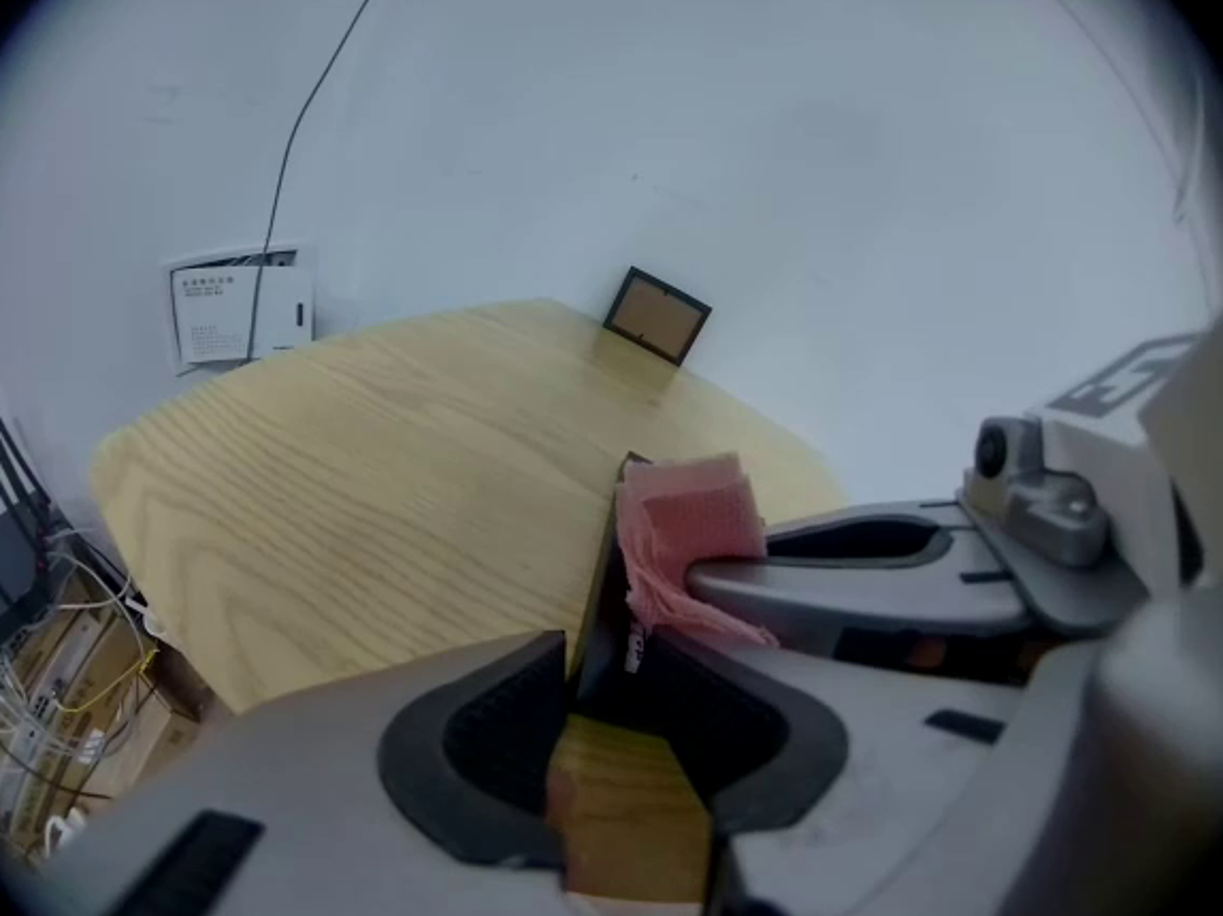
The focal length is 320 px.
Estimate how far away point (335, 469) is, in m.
0.120
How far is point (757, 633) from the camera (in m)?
0.087
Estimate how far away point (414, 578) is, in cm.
10.4
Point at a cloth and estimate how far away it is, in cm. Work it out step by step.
Position in the image: (687, 527)
Endpoints: (626, 562), (765, 547)
Size in the image = sqrt((765 - 626)^2 + (562 - 547)^2) = 140 px
True size: about 5.0 cm
Distance from the camera = focal length * true size / size in the image = 320 * 5.0 / 140 = 11.4 cm
